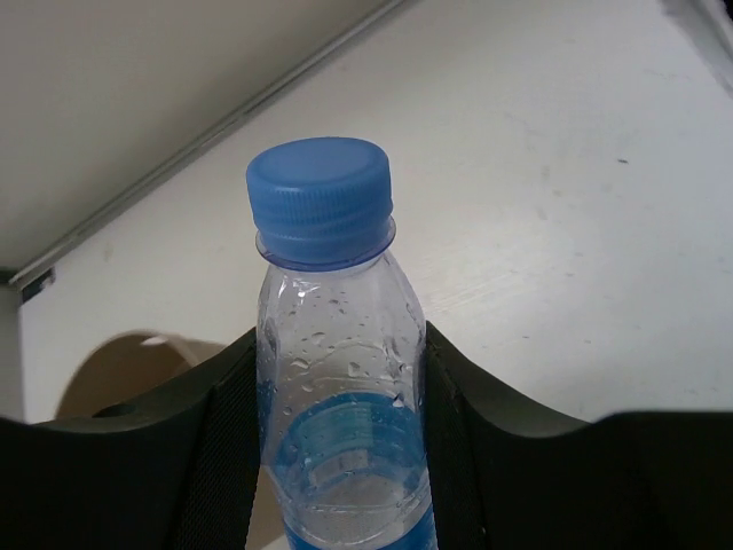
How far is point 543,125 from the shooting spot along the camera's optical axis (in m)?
0.470

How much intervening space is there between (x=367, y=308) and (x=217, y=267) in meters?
0.574

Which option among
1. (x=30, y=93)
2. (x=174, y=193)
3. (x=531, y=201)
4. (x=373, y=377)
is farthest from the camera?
(x=174, y=193)

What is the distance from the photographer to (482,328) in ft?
1.505

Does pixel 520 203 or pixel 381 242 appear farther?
pixel 520 203

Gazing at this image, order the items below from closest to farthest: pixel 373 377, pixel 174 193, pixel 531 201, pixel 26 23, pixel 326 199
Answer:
pixel 326 199, pixel 373 377, pixel 531 201, pixel 26 23, pixel 174 193

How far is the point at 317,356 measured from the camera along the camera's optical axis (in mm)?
115

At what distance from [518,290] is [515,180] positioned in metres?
0.118

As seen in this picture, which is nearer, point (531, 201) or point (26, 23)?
point (531, 201)

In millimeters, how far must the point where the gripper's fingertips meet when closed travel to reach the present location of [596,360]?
341

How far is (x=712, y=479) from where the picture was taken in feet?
0.102

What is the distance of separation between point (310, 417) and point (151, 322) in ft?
2.133

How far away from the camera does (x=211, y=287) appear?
0.642 metres

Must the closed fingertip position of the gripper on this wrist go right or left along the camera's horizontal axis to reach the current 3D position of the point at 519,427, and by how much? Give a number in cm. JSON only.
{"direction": "right", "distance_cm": 2.9}

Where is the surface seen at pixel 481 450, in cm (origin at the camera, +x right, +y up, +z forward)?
(1.6, -2.3, 6.2)

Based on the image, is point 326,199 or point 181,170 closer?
point 326,199

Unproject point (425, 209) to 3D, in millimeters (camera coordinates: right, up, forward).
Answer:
(67, 83, 513)

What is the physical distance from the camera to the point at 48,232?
2.693 feet

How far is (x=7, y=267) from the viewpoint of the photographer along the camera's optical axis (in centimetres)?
88.1

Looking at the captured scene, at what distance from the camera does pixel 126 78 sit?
1.930 feet

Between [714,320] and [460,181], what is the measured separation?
26.8 centimetres

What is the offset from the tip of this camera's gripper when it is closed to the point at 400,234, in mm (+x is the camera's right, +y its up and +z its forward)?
(45, 72, 372)

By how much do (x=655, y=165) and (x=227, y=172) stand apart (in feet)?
1.791

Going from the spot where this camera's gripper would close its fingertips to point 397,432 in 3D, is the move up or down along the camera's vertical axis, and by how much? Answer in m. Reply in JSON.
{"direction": "down", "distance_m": 0.025}

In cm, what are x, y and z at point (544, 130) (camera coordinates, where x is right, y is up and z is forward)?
(18.7, 15.9, 46.8)

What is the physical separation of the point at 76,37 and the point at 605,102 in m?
0.596

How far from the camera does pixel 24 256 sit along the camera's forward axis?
86.5 centimetres
